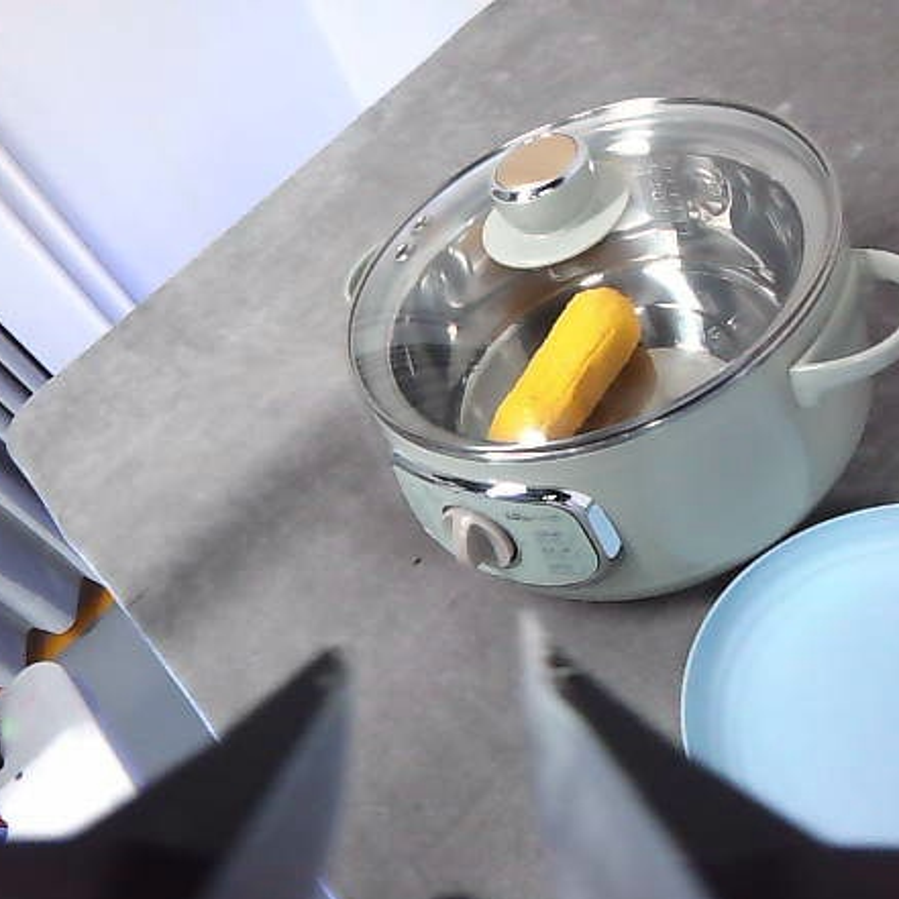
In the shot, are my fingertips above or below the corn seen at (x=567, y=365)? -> Below.
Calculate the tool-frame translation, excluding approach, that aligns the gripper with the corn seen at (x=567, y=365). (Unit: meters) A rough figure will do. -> Right by 0.07 meters, then down by 0.04 meters.
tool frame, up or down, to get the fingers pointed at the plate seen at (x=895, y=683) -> Down.
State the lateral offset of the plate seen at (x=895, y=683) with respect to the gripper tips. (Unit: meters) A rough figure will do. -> Right by 0.19 meters.
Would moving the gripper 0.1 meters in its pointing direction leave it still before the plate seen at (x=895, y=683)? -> Yes.
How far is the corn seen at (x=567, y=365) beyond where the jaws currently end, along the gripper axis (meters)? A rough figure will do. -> 0.35 meters.
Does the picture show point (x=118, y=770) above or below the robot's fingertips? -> Below.
